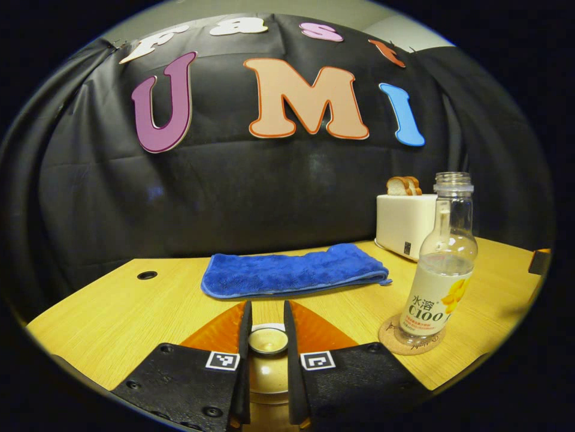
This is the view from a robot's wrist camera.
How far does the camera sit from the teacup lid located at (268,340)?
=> 0.093 m.
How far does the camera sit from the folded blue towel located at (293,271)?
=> 0.307 m.
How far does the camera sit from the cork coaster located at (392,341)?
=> 0.144 m.
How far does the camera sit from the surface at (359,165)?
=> 0.481 m.
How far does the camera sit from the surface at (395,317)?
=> 0.187 m.
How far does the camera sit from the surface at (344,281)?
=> 0.277 m.
